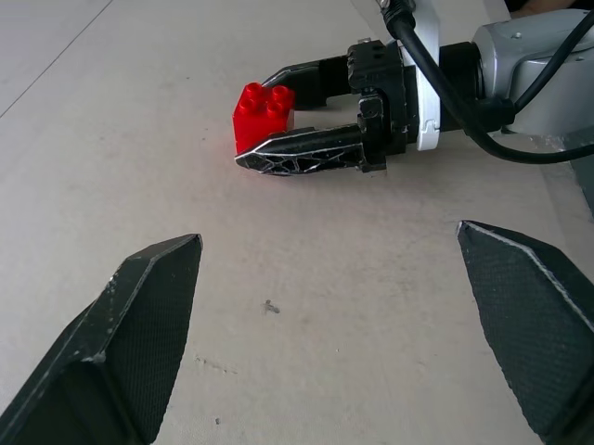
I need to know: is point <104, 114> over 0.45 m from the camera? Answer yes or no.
No.

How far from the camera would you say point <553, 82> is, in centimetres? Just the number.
17.4

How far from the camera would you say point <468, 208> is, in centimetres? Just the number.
21.4

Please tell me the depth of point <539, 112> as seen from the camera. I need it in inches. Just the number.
7.3

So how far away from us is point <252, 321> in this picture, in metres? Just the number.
0.177

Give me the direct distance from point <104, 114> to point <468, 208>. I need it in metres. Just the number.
0.264

